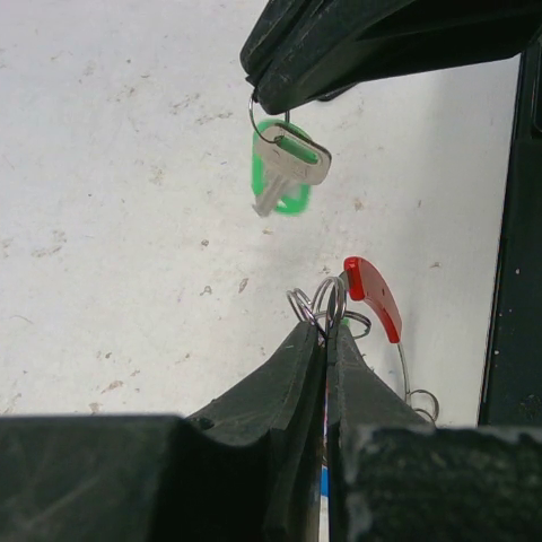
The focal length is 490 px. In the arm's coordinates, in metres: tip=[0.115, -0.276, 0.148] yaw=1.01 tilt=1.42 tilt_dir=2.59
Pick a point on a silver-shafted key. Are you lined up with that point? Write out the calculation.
Silver-shafted key: at (293, 169)
Going straight down, the gripper lands at: (344, 435)
Offset right in the picture ≈ -0.010 m
Offset up in the picture ≈ 0.048 m
Picture right, in the arm's axes = (cos(yaw), sin(yaw)) = (cos(1.01), sin(1.01)) = (0.532, 0.847)
Picture up, in the arm's axes = (-sin(yaw), cos(yaw)) = (-0.847, 0.532)
Move = offset right * picture right + offset up * picture up = -0.010 * (0.532, 0.847) + 0.048 * (-0.847, 0.532) = (-0.046, 0.017) m
Goal = tip + move = (0.115, -0.276) + (-0.046, 0.017) = (0.069, -0.259) m
Distance to move = sqrt((-0.046)^2 + 0.017^2) = 0.049 m
Lined up (within 0.02 m)? 0.049 >= 0.02, so no
